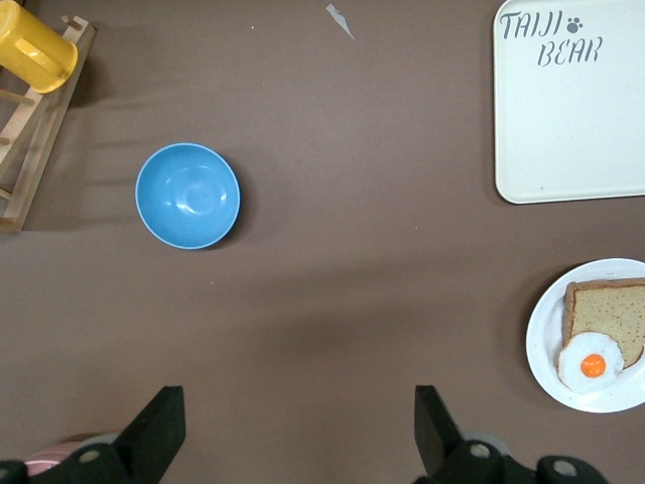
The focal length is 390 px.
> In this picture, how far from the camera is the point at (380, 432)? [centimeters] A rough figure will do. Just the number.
59
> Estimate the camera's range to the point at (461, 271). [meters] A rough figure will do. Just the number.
0.55
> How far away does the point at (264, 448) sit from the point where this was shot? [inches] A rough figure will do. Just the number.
23
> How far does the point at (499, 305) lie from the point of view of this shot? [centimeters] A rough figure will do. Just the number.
56
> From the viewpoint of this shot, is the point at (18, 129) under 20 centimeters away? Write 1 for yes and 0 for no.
0
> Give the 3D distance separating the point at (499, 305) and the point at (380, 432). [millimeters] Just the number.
259
